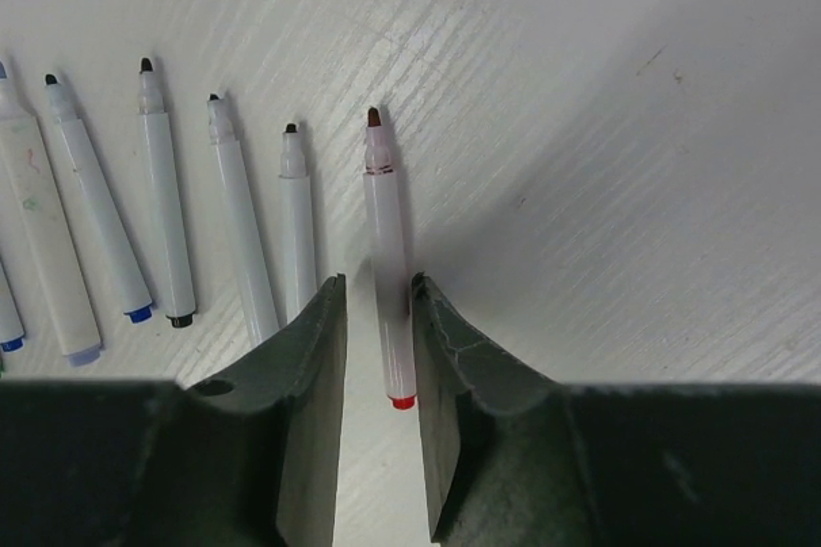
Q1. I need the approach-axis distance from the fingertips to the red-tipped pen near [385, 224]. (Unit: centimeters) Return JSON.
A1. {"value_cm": 1.2}

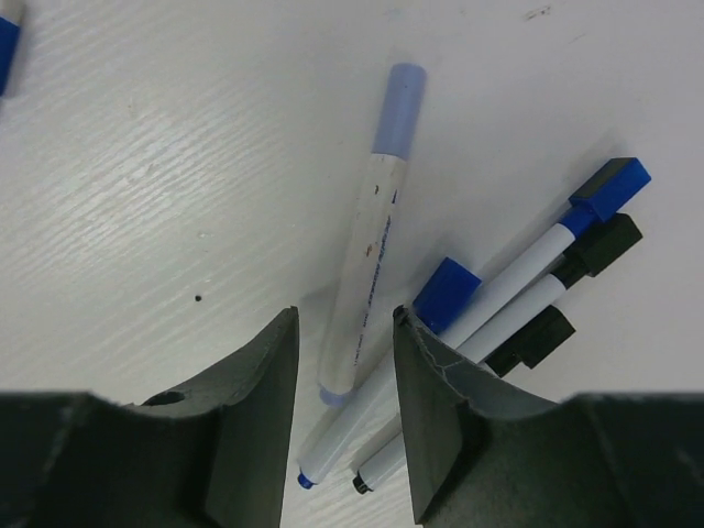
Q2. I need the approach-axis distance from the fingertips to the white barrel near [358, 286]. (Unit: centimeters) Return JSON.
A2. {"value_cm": 1.3}

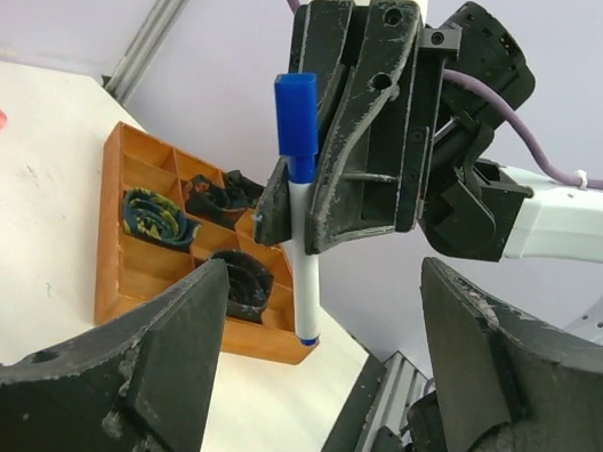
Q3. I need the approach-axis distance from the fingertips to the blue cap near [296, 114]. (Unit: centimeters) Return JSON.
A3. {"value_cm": 2.3}

